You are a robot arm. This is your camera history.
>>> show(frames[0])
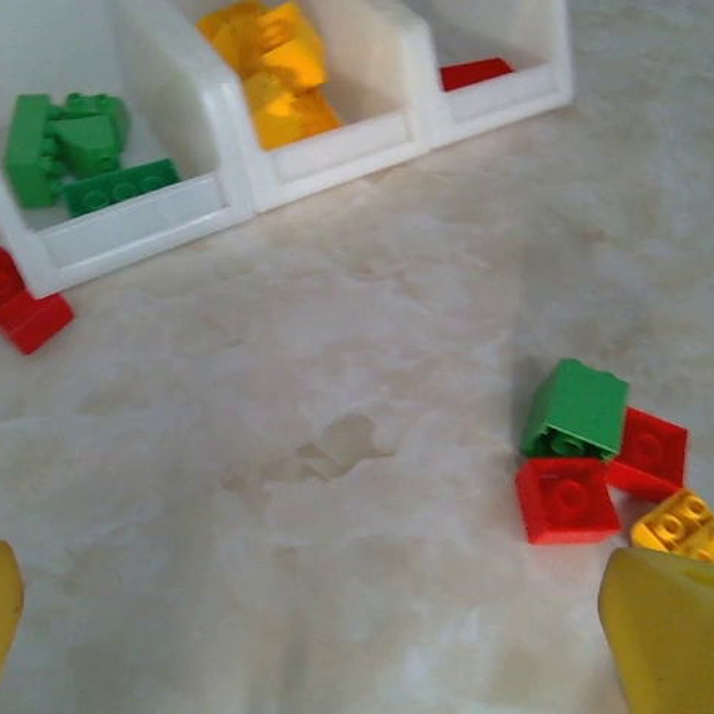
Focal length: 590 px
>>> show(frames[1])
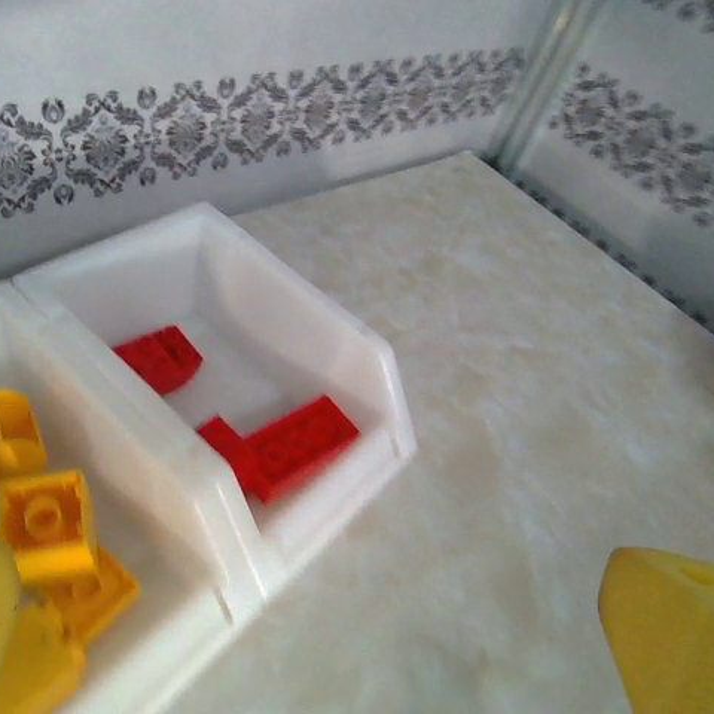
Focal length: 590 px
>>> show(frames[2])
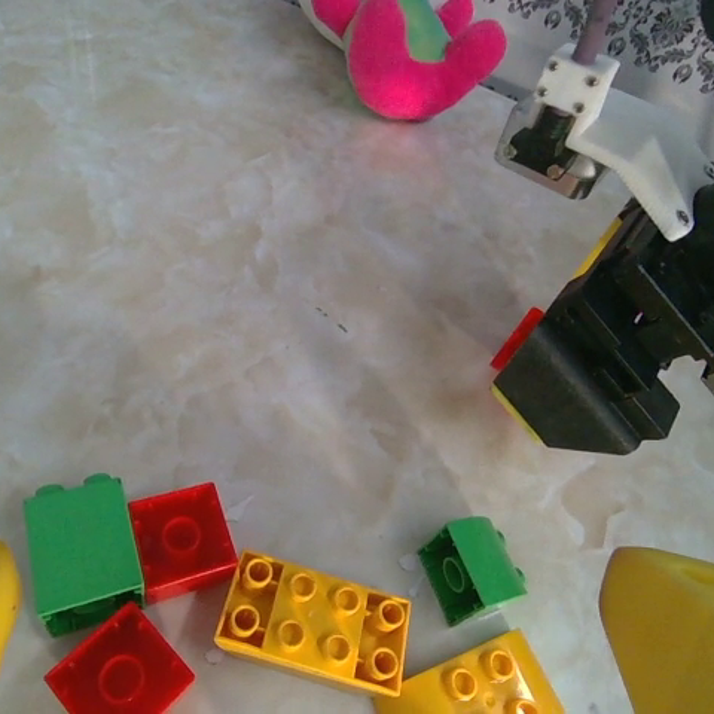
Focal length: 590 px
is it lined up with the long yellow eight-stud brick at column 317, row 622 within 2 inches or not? No
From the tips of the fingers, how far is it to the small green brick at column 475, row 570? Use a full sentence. Measured from the fingertips, the small green brick at column 475, row 570 is 5.3 inches away.
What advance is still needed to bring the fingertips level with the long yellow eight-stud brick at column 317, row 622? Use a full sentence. The approach depth from the fingertips to the long yellow eight-stud brick at column 317, row 622 is about 2.7 inches.
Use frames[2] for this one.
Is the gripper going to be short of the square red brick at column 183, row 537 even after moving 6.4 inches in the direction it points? No
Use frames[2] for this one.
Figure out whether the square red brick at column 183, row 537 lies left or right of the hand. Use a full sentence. The square red brick at column 183, row 537 lies to the gripper's left.
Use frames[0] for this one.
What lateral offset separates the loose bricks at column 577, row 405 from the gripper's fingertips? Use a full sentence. To line the gripper up with the loose bricks at column 577, row 405, it needs to move 4.7 inches to the right.
